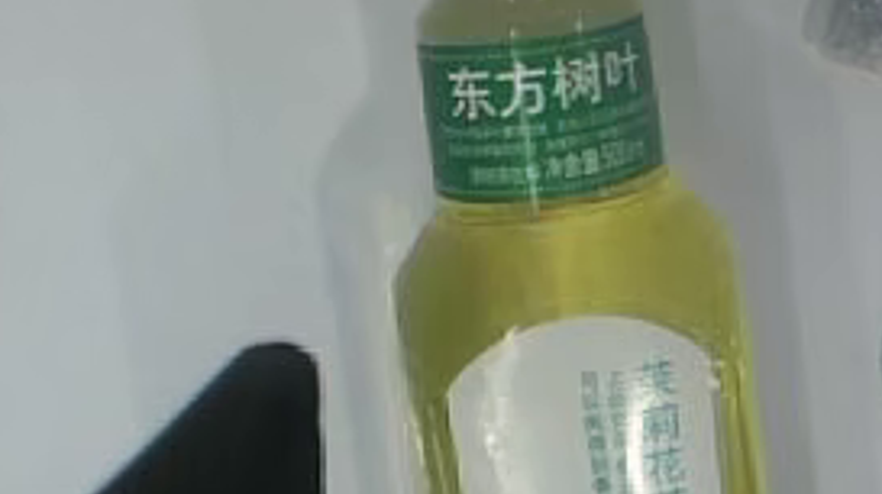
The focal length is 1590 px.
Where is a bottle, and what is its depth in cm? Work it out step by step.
Pixel: (579, 376)
Endpoints: (412, 389), (745, 342)
Apparent size = sqrt((745 - 412)^2 + (389 - 342)^2) = 336 px
Physical size: about 5.6 cm
Depth = focal length * physical size / apparent size = 1590 * 5.6 / 336 = 26.5 cm
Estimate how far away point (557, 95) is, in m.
0.260
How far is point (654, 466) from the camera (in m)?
0.259
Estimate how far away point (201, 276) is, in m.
0.309
